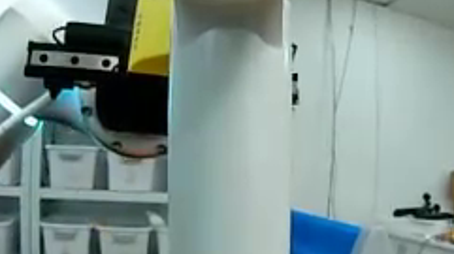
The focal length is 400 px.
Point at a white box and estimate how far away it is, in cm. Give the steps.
Pixel: (132, 175)
Endpoints: (108, 171), (153, 175)
Span in the image = √((153 − 108)² + (175 − 171)²) = 45 px
True span ≈ 24.9 cm
Depth = focal length × true span / span in the image = 400 × 24.9 / 45 = 221.3 cm
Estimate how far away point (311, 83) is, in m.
2.915
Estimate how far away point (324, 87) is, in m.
2.945
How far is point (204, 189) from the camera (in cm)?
7.7
